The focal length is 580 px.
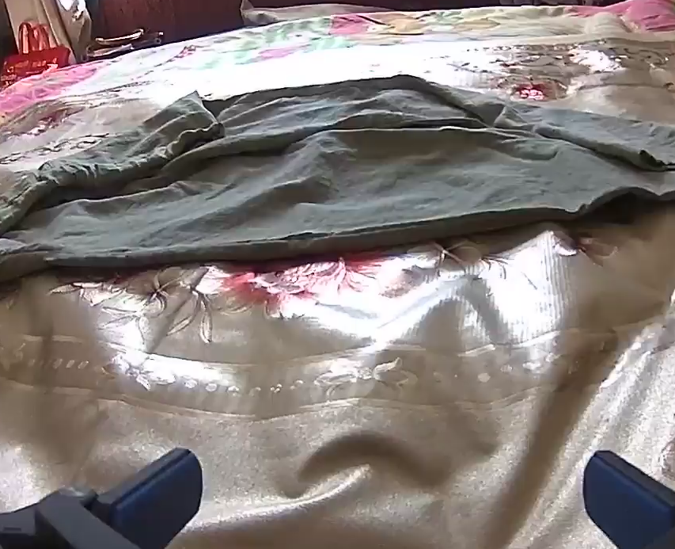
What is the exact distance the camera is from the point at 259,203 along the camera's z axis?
0.42m

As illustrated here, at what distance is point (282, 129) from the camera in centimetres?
55.0

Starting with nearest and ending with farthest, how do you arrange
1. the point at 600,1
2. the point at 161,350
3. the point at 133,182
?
1. the point at 161,350
2. the point at 133,182
3. the point at 600,1

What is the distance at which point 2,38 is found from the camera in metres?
2.20

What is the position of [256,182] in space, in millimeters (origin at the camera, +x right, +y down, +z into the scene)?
(-66, -74, 472)

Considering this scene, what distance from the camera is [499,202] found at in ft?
1.23

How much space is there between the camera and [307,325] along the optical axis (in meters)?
0.29

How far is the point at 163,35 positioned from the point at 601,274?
7.310 feet

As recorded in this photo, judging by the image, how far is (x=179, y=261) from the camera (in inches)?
14.17

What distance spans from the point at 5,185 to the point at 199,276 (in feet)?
1.22

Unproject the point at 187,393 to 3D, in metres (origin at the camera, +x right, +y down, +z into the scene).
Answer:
(-0.070, 0.053, 0.261)

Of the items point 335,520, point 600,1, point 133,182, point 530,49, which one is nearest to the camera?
point 335,520

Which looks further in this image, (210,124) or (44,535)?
(210,124)

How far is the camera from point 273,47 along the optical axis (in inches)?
43.10

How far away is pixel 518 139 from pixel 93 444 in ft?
1.28

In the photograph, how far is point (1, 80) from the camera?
6.970 feet

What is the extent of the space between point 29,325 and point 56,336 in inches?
1.18

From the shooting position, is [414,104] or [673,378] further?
[414,104]

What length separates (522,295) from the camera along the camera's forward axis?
294 millimetres

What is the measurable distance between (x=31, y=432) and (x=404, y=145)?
1.178 ft

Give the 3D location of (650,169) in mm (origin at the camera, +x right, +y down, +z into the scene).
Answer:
(229, -82, 390)

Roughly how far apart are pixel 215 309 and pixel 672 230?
0.28 metres
